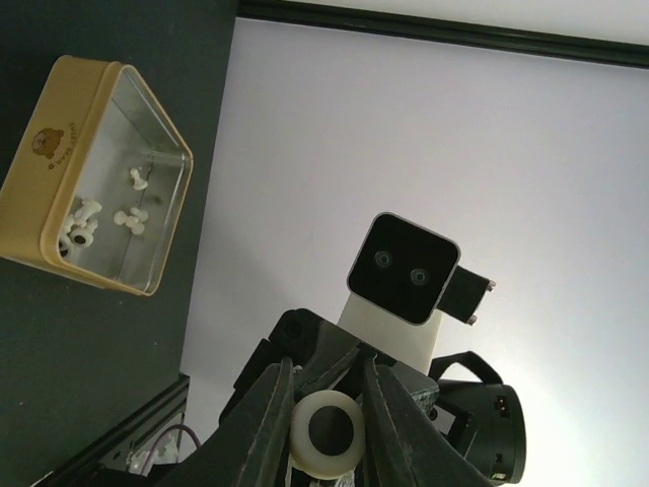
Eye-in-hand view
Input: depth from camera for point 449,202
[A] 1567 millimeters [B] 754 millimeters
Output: B
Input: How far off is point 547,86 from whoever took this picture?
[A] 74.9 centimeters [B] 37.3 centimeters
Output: A
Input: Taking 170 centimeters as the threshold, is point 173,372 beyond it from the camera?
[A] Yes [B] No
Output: B
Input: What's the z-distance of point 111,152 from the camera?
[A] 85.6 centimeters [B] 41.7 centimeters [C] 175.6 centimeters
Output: B
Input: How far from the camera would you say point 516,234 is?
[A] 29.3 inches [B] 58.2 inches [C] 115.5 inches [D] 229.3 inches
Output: A
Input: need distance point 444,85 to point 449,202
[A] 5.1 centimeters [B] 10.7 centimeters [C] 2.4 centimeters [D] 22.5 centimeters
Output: D
